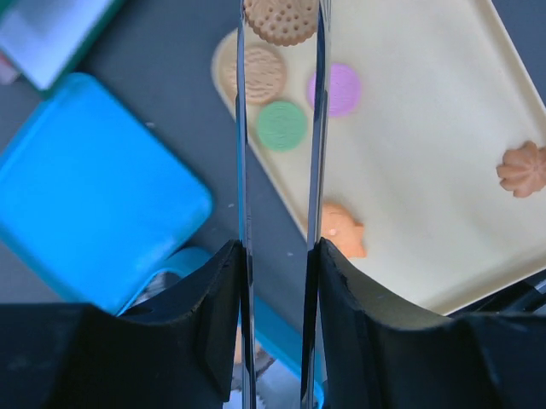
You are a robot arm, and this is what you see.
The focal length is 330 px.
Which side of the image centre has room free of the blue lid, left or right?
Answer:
Right
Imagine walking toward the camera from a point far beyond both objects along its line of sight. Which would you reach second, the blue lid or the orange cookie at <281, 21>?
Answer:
The orange cookie
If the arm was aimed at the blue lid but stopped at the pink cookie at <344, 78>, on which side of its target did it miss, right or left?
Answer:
Right
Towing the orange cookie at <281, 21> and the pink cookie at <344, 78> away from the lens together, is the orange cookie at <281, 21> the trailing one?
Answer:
Yes
